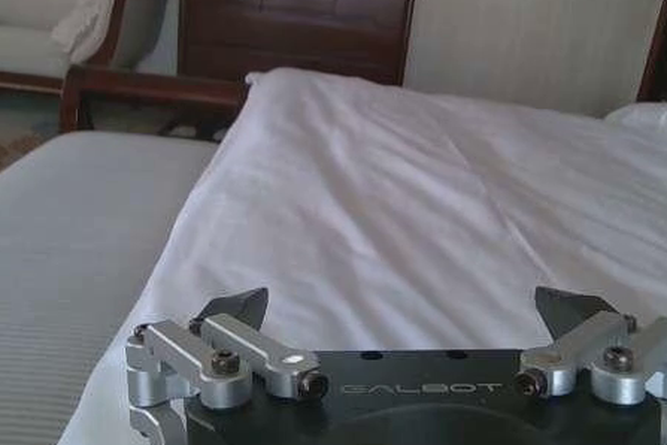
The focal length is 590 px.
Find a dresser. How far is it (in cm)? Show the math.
Position in the image: (254, 15)
Endpoints: (180, 17), (409, 28)
Size in pixels = sqrt((409 - 180)^2 + (28 - 17)^2) = 229 px
Physical size ≈ 114.8 cm
Depth = focal length * physical size / size in pixels = 590 * 114.8 / 229 = 295.8 cm
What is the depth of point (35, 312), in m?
0.731
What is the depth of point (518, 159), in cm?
105.2
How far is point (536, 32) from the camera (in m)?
3.550
